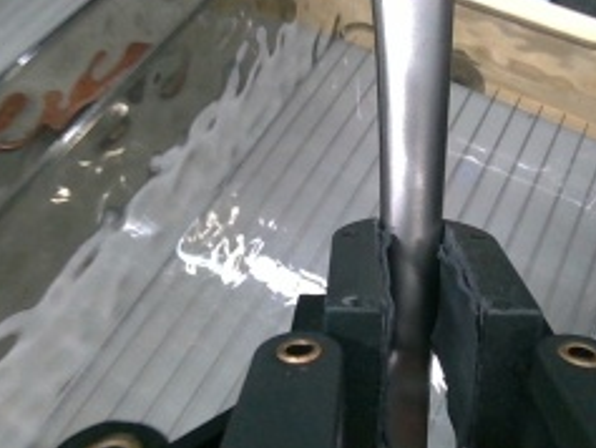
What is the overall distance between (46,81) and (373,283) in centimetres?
13.1

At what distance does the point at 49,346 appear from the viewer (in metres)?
0.175

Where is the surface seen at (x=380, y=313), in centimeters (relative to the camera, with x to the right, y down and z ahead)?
(1.1, 1.2, 7.2)

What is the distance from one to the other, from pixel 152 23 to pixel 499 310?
158 millimetres

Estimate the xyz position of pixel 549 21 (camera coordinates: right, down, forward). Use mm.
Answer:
(98, -79, 204)

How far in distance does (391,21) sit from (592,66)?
0.168 m

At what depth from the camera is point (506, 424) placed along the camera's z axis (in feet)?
0.236

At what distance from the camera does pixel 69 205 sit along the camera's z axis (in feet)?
0.526

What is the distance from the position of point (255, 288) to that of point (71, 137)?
0.263 ft

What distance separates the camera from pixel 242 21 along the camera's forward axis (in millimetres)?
195

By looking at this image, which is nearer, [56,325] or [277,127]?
[56,325]

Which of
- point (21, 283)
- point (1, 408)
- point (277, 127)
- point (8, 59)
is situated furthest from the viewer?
point (8, 59)

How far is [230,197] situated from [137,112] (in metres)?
0.058

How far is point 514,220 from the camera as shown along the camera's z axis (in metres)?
0.204

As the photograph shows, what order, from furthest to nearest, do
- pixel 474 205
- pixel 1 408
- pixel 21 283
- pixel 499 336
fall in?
pixel 474 205 > pixel 1 408 > pixel 21 283 > pixel 499 336

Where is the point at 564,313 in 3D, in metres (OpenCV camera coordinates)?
(0.095, 0.032, 0.186)

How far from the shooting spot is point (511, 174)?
0.214 m

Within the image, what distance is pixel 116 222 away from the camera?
180 millimetres

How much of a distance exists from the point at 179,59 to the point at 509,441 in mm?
147

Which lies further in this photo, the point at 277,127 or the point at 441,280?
the point at 277,127

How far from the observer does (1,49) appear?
27.0 centimetres

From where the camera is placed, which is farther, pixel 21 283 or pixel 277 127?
pixel 277 127

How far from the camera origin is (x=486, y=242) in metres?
0.086
